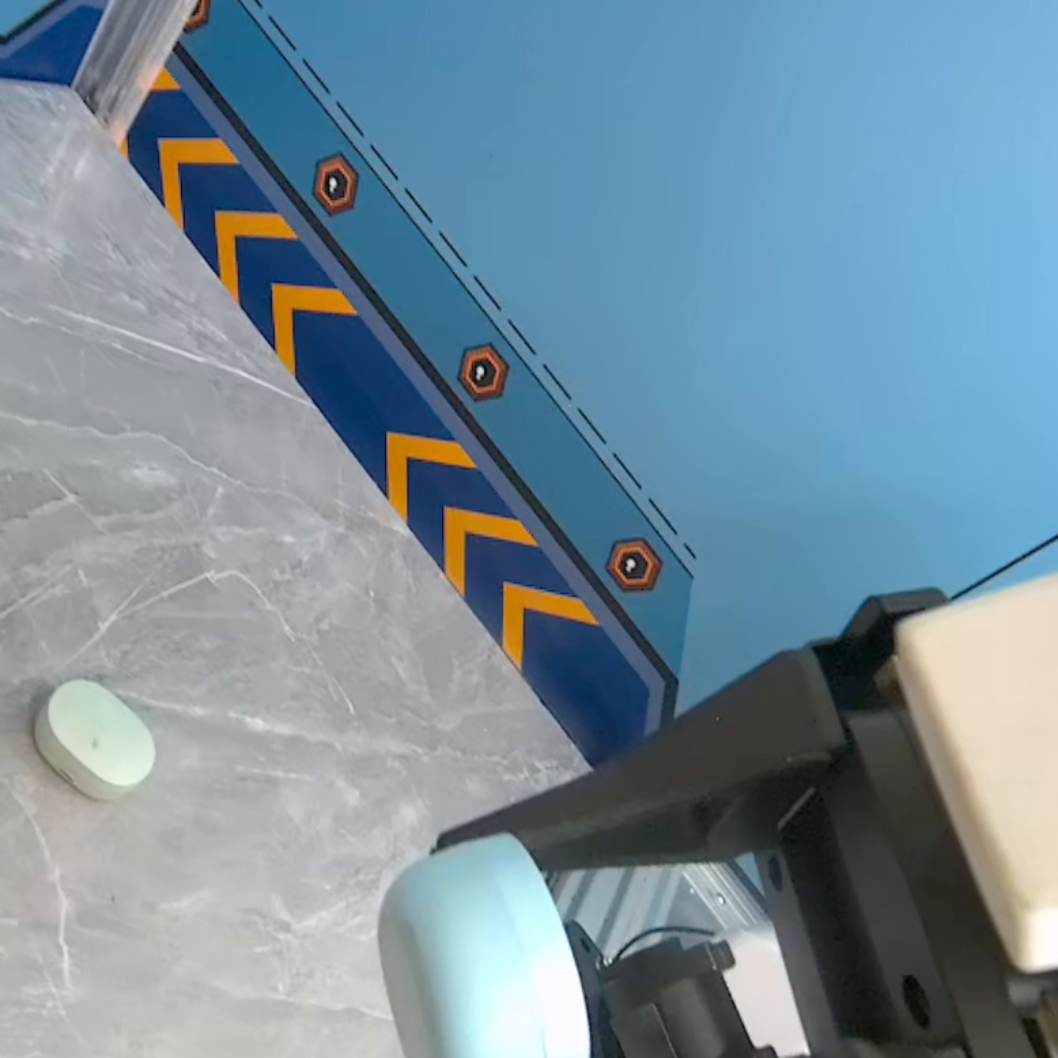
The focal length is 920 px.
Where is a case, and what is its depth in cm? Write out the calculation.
Location: (479, 981)
Edges: (390, 1005), (572, 949)
Apparent size = sqrt((572 - 390)^2 + (1005 - 949)^2) = 190 px
Real size ≈ 3.2 cm
Distance from the camera = focal length * real size / apparent size = 920 * 3.2 / 190 = 15.5 cm
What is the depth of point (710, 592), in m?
0.74
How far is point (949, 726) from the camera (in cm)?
9.7
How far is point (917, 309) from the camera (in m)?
0.62
